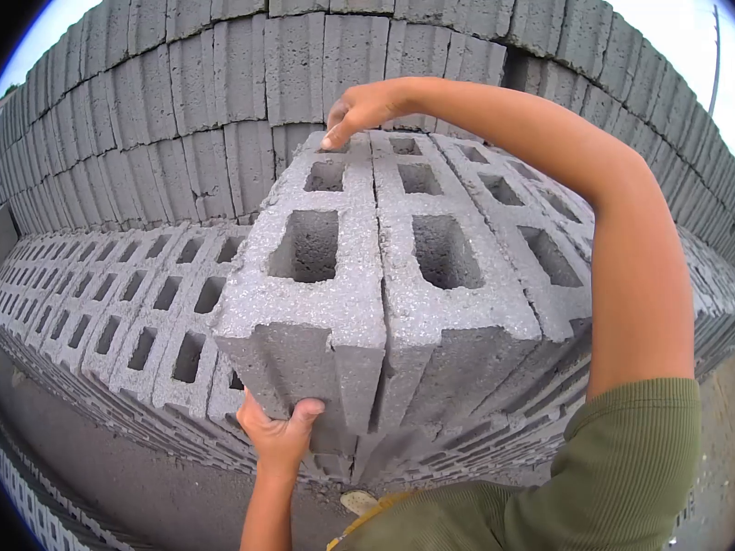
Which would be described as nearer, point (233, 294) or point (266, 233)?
point (233, 294)

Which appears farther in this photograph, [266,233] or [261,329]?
[266,233]

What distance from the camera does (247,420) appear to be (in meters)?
0.213

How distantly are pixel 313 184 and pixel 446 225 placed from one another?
6.82 inches

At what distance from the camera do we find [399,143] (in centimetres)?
40.6

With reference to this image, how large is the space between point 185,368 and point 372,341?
364 millimetres

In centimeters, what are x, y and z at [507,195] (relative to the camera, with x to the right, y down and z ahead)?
(17.3, -10.2, 31.3)

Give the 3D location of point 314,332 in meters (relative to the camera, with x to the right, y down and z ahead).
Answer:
(-0.028, 0.030, 0.147)

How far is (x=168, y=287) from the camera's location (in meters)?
0.430

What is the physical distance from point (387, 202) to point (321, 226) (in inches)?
2.39

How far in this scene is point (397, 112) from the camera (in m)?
0.240

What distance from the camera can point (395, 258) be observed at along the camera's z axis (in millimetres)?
187

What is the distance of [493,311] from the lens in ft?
0.518

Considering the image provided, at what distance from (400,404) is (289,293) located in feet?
0.407

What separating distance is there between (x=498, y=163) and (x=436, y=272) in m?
0.218

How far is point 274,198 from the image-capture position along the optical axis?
0.236 meters

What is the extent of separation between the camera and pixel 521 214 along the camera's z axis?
0.250m

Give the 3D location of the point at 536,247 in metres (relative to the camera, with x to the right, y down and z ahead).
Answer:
(0.176, -0.031, 0.258)

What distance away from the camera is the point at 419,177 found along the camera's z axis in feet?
1.073

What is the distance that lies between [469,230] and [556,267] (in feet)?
0.325
